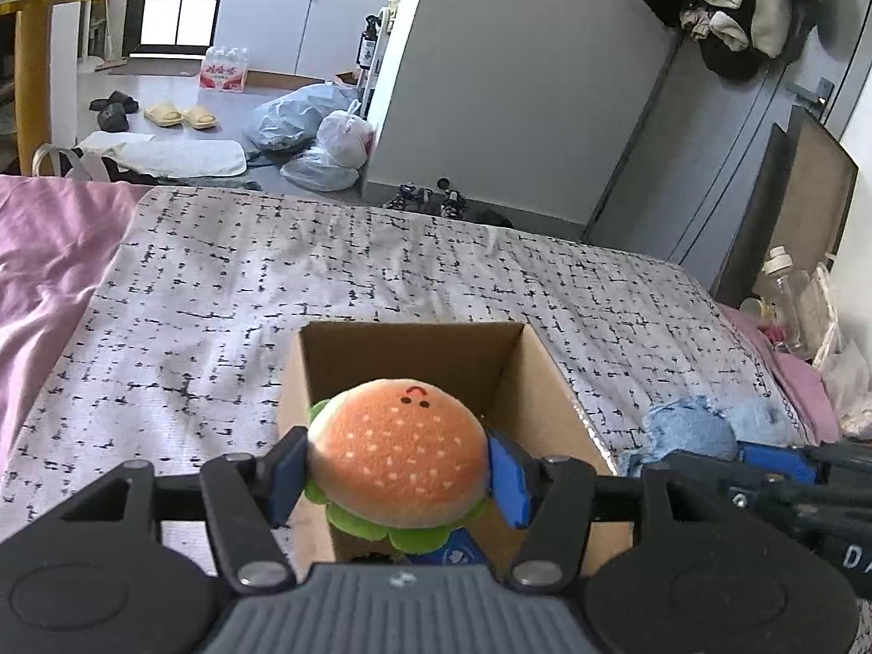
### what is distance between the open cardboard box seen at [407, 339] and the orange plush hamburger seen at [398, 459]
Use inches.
around 6.8 inches

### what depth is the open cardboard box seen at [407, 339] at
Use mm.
around 299 millimeters

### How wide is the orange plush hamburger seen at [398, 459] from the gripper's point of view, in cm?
around 5.2 centimeters

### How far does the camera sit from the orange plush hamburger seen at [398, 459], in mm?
around 128 millimeters

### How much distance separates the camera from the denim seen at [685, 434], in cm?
around 16.2 centimeters

